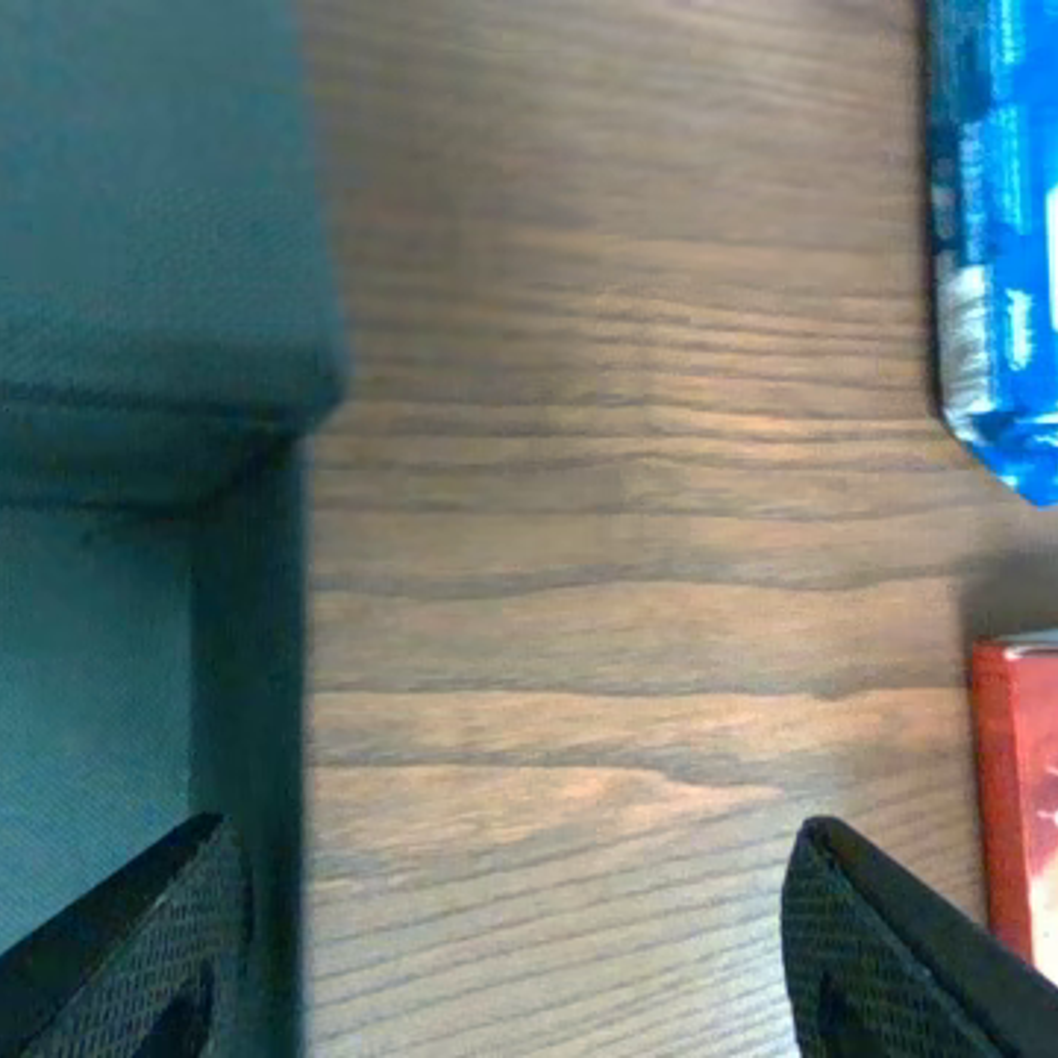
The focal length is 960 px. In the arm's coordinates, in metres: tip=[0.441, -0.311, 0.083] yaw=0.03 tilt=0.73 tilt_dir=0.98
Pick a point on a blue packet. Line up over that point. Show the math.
Blue packet: at (1041, 348)
Where the gripper would land: (283, 763)
Gap right in the picture ≈ 0.159 m
Gap up in the picture ≈ 0.090 m
Picture right, in the arm's axes = (cos(yaw), sin(yaw)) = (cos(0.03), sin(0.03)) = (1.000, 0.030)
Picture up, in the arm's axes = (-sin(yaw), cos(yaw)) = (-0.030, 1.000)
Move = gap right × picture right + gap up × picture up = 0.159 × (1.000, 0.030) + 0.090 × (-0.030, 1.000) = (0.156, 0.095) m
Target = tip + move = (0.441, -0.311) + (0.156, 0.095) = (0.597, -0.216) m
Length of the move = √(0.156² + 0.095²) = 0.183 m
Already lined up (within 0.02 m)? 0.183 ≥ 0.02, so no
